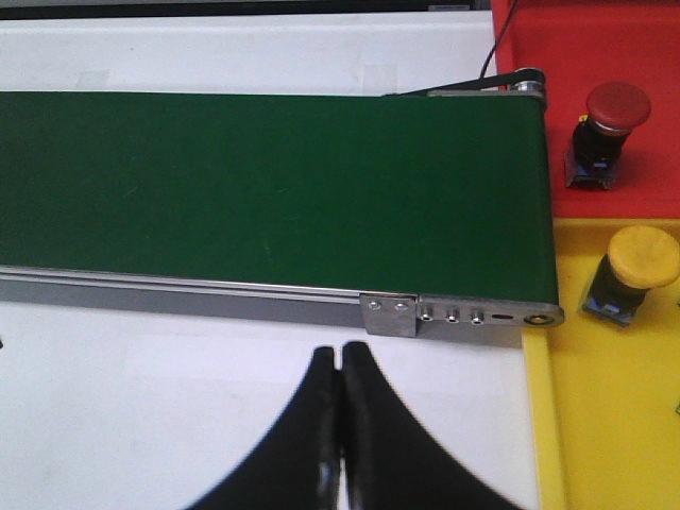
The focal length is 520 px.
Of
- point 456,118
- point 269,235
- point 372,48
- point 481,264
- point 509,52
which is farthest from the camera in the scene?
point 372,48

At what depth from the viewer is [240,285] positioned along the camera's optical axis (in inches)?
12.63

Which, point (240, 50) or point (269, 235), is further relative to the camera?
point (240, 50)

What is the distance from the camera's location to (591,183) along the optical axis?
389 millimetres

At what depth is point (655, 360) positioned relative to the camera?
0.336 meters

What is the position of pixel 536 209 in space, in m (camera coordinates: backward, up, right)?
(-0.320, 0.020, 0.122)

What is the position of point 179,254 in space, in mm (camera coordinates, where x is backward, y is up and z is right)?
(-335, -7, -100)

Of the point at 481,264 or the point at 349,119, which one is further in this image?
the point at 349,119

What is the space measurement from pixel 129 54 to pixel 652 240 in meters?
0.490

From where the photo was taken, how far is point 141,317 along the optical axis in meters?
0.397

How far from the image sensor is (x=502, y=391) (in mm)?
342

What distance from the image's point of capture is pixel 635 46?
1.498ft

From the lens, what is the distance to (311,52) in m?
0.503

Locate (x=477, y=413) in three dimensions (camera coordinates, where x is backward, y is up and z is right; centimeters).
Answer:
(-33.7, -11.0, 9.1)

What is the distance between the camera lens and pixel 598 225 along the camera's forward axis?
13.97 inches

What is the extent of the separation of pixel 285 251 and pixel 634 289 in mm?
204

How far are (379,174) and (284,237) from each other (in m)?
0.076

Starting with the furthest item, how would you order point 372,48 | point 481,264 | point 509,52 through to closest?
point 372,48 → point 509,52 → point 481,264

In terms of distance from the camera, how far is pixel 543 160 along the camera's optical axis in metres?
0.337

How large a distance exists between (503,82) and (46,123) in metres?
0.340

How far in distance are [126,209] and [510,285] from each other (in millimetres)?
252

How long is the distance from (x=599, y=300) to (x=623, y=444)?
0.087m

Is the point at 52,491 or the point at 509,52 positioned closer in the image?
the point at 52,491
